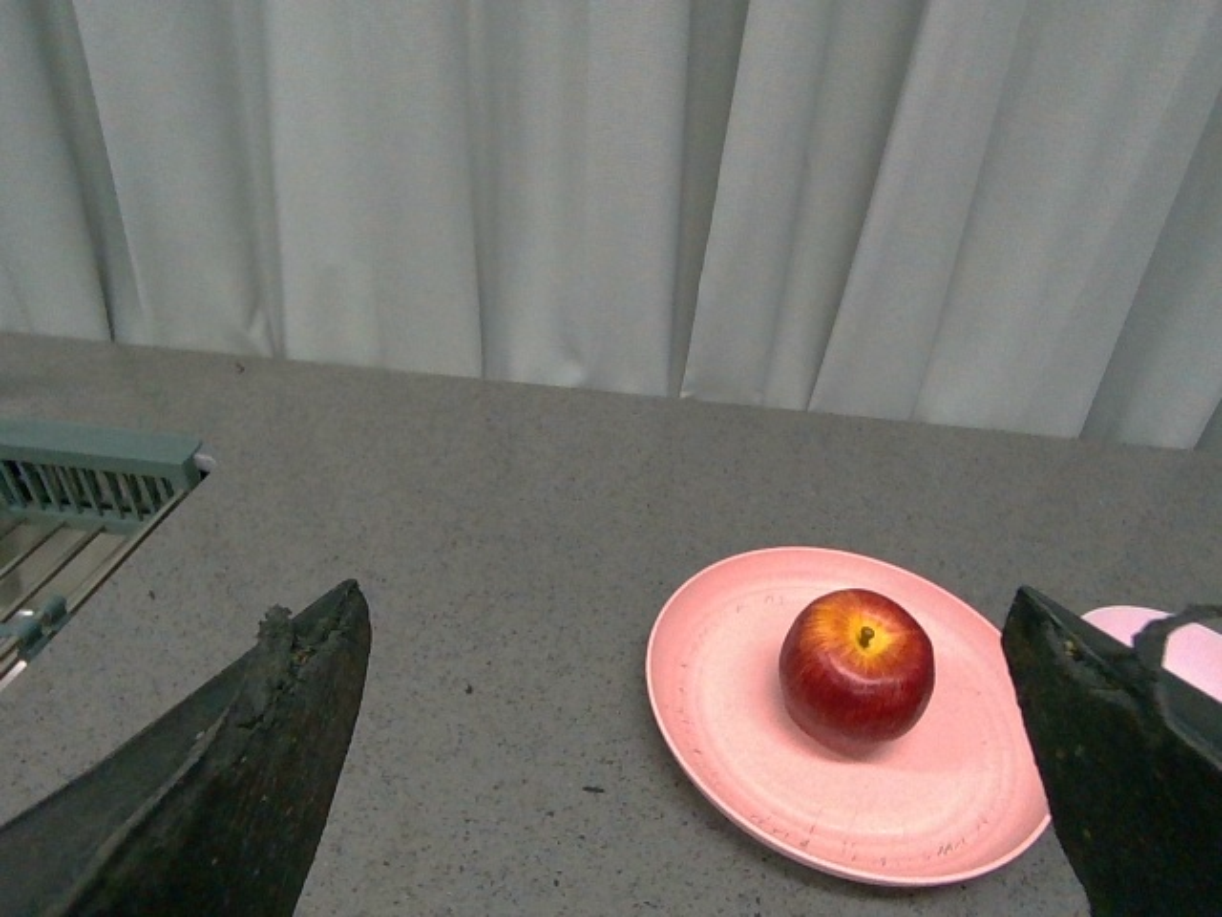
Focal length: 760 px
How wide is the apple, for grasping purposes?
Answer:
About 7.7 centimetres
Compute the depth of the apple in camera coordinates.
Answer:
About 38.5 centimetres
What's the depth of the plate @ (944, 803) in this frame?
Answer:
About 39.2 centimetres
